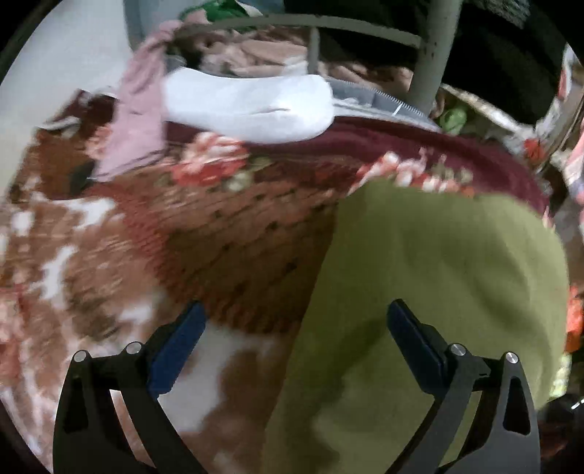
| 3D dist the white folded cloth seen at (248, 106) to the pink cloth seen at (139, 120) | 11.4 inches |
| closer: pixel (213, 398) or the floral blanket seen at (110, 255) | Pixel (213, 398) |
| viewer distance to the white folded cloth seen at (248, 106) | 12.2 inches |
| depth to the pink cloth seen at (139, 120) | 14.3 inches |
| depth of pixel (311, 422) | 4.1 inches |
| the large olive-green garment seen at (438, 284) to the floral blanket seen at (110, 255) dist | 15.6 inches |
